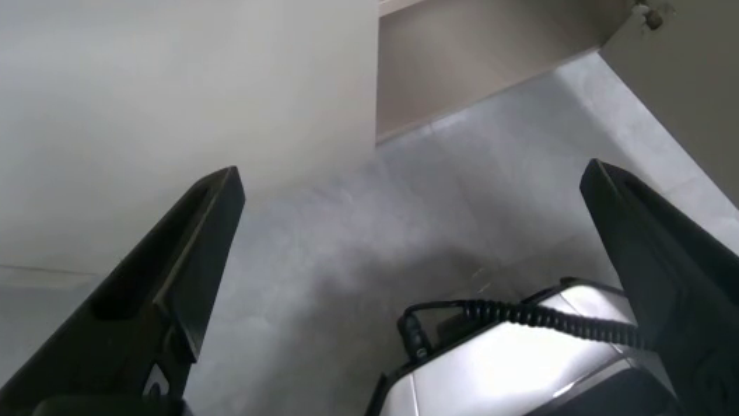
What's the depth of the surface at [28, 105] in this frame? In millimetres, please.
230 mm.
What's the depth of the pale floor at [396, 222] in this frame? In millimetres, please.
700 mm.
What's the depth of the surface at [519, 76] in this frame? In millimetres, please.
619 mm.
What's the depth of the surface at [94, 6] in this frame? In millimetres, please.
191 mm.
